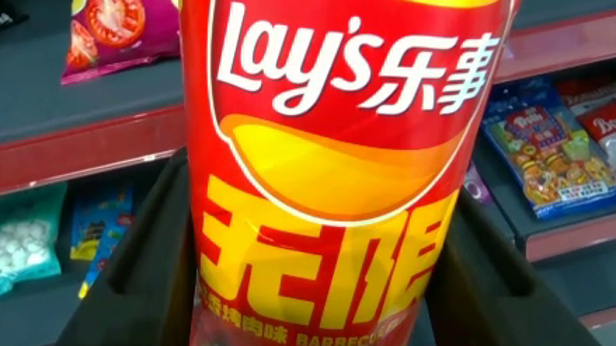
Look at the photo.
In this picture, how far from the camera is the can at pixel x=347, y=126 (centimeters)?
8.1 cm
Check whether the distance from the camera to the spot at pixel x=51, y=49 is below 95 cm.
yes
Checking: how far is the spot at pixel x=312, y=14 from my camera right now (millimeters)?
73 mm
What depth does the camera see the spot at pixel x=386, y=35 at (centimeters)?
7.5 cm
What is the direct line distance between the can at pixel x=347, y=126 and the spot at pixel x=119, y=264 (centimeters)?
5.5 cm
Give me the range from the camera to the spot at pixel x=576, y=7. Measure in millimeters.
385 mm
